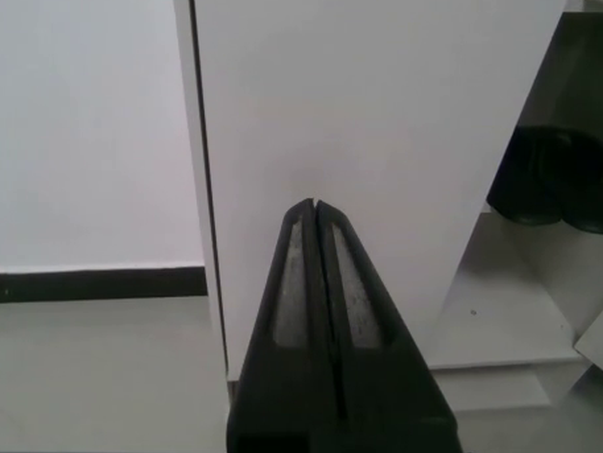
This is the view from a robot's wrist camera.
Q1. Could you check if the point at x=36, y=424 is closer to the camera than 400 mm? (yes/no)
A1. no

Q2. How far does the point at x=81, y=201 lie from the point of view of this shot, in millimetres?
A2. about 623 mm

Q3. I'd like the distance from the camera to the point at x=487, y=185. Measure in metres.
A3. about 0.360 m

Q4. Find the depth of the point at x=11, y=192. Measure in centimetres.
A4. about 60.1 cm

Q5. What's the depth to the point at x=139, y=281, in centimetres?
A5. about 72.2 cm

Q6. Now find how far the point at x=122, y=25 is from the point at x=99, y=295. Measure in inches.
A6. about 17.6 in

